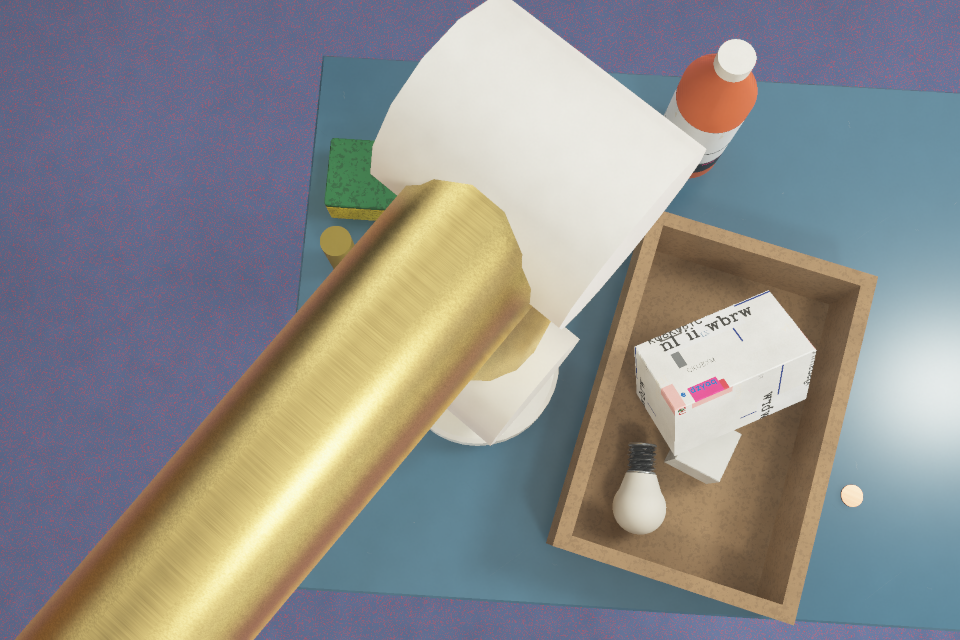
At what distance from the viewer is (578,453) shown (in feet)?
2.551

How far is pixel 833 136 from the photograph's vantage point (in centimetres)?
90.0

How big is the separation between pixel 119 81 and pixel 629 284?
58.82 inches

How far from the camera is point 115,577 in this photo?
1.304 ft

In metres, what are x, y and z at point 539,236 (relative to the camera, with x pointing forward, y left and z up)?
(0.405, -0.026, 0.036)

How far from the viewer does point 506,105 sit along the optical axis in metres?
0.402

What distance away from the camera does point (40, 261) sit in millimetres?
1840

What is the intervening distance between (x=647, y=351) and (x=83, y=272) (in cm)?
142.7

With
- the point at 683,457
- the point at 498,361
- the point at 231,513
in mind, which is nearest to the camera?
the point at 231,513

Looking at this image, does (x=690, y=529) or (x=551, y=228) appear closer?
(x=551, y=228)

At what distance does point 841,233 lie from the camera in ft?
2.887

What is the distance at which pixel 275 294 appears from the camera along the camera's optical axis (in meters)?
1.828

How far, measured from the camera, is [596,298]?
0.866 m

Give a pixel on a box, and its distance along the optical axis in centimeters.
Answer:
(723, 371), 72.9 centimeters

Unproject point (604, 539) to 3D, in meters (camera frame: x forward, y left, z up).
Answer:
(0.818, -0.110, -0.194)

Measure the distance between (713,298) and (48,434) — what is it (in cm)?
140.1

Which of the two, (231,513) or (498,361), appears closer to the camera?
(231,513)

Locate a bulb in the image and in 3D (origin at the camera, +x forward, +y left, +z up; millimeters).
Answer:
(640, 493), at (785, -136, -147)

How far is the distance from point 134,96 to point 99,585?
1.711 m
